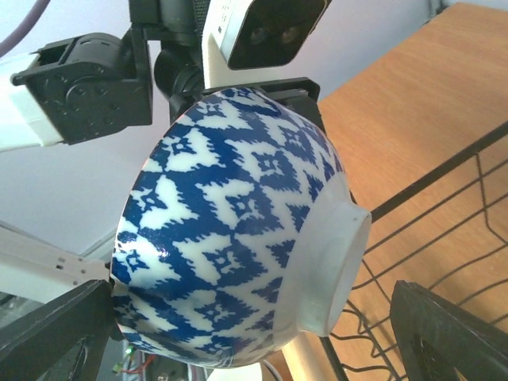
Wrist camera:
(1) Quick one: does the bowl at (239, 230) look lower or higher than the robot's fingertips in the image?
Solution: higher
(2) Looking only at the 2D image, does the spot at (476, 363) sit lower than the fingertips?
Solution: yes
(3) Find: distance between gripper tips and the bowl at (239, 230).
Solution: approx 26 mm
